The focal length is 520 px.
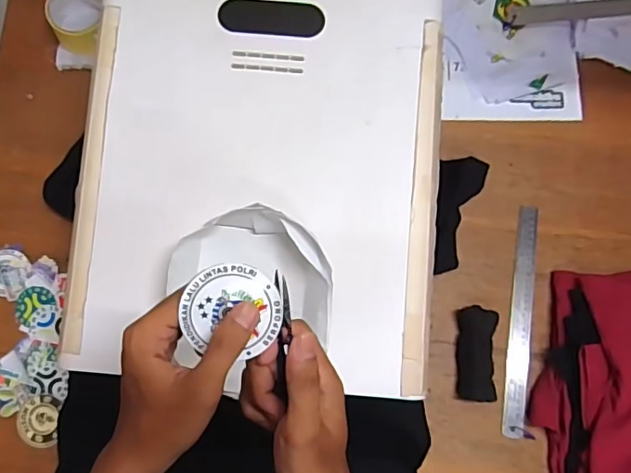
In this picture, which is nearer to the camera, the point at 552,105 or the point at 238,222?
the point at 238,222

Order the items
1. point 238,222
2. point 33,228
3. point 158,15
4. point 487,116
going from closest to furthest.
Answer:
point 238,222, point 158,15, point 33,228, point 487,116

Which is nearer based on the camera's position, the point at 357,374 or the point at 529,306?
the point at 357,374

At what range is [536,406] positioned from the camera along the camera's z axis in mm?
735

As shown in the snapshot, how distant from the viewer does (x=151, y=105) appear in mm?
587

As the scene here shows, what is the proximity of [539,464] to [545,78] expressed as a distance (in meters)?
0.56

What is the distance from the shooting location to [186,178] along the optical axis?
577mm

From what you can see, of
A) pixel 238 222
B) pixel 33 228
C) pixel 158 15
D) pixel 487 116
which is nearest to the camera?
pixel 238 222

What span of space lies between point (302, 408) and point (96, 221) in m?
0.35

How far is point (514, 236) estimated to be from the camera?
0.79 m

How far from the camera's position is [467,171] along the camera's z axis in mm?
774

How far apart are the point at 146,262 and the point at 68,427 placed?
0.24m

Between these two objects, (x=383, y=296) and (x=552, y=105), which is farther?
(x=552, y=105)

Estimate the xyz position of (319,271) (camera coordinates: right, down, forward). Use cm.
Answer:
(0.2, 3.6, 51.7)

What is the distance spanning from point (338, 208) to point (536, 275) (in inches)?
13.72

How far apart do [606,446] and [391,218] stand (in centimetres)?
41.5

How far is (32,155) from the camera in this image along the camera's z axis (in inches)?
28.91

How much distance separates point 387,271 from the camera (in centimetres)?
58.3

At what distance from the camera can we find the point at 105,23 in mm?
607

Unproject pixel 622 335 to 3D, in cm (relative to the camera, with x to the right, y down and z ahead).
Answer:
(39.2, 13.2, 72.5)

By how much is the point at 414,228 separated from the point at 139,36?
382mm

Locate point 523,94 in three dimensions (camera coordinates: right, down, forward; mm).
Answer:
(301, -206, 844)

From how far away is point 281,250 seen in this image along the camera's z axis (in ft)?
1.84
